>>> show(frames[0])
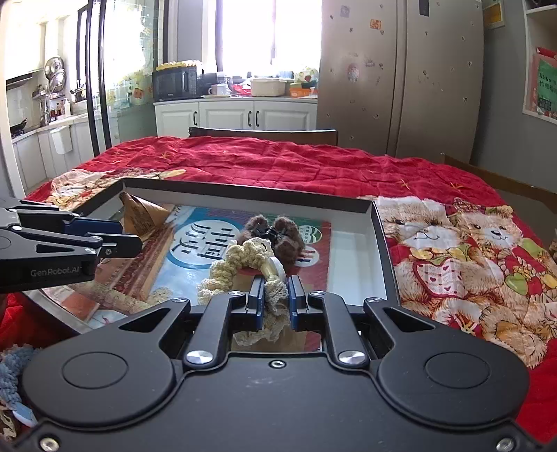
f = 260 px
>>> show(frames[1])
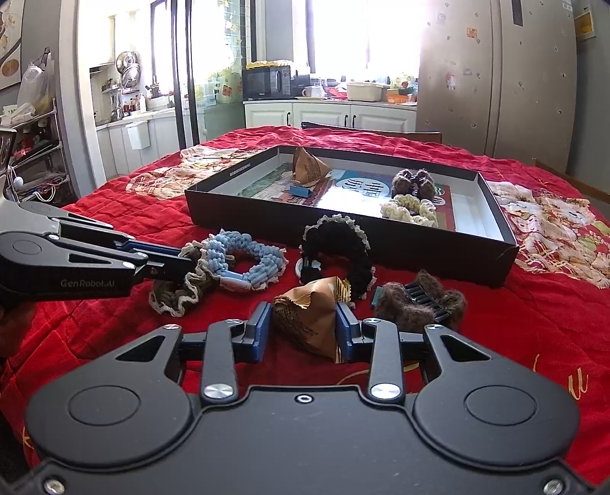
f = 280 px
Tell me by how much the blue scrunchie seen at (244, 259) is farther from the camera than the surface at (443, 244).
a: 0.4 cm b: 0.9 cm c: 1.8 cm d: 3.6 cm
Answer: d
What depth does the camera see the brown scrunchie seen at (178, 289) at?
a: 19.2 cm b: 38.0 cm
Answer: a
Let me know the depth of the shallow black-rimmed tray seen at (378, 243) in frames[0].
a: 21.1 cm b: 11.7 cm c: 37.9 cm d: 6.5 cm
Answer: a
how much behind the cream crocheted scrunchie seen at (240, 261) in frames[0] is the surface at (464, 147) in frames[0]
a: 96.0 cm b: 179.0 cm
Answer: a
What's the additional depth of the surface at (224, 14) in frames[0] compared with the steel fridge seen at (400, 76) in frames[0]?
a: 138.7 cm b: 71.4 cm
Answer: b
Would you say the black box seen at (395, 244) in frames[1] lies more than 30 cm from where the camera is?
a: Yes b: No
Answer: b
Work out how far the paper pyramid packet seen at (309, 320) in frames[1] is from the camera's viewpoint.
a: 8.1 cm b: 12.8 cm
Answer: b
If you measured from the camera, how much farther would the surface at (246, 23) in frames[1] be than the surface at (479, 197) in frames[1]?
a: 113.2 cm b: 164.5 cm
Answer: b
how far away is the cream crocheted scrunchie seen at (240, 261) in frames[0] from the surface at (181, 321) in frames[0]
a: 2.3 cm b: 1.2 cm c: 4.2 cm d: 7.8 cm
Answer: d
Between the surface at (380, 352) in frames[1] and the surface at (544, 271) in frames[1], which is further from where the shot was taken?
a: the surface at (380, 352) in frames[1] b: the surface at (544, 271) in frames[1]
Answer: b
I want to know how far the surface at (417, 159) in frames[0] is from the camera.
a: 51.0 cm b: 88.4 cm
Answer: a
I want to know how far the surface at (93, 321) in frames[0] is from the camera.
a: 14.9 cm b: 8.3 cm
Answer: a
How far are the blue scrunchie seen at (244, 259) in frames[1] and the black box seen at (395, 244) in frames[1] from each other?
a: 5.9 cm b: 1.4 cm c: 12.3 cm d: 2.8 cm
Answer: c
